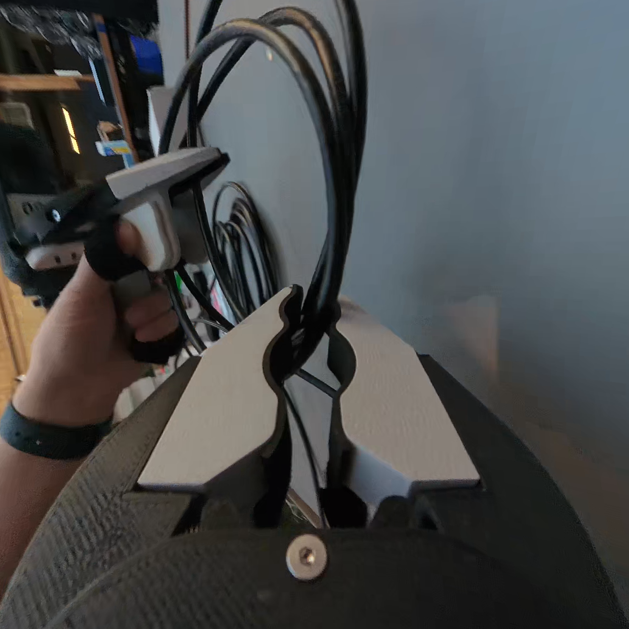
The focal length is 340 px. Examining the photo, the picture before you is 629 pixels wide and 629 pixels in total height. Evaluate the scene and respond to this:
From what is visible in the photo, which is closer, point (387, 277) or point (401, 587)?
point (401, 587)

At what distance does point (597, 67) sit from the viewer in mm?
76

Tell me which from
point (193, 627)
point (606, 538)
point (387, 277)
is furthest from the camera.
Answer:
point (387, 277)

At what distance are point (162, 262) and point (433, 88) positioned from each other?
16.8 cm

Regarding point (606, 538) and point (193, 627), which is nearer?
point (193, 627)

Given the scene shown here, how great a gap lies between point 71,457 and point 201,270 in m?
0.592

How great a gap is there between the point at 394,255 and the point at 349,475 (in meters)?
0.109

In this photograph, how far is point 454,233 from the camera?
12.3 centimetres

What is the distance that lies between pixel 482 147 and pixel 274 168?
7.40 inches

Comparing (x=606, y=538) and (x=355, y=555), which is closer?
(x=355, y=555)

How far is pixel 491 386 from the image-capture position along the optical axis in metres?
0.124

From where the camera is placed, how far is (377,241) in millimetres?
166

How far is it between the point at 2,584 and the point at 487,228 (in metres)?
0.352

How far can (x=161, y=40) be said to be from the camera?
1.845 ft

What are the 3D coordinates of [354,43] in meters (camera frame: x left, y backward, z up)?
(-0.011, -0.096, 0.075)

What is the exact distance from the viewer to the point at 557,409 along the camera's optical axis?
0.104m

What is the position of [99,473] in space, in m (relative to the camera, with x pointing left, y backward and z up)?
(0.041, -0.065, -0.031)

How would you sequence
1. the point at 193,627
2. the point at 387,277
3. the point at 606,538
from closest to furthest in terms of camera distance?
the point at 193,627 → the point at 606,538 → the point at 387,277

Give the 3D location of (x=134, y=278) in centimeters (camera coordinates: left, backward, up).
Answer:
(12.4, -23.5, 2.5)

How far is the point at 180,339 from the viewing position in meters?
0.257

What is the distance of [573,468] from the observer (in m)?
0.103

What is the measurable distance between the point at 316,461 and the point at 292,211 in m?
0.251

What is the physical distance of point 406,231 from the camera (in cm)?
14.5
